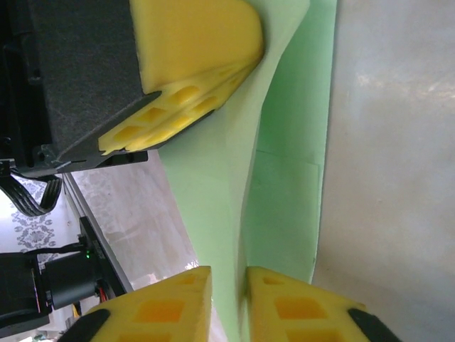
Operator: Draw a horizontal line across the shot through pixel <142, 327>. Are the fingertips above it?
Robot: Yes
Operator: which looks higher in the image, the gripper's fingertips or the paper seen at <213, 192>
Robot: The paper seen at <213, 192>
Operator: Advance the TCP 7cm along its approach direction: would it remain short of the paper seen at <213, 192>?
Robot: No
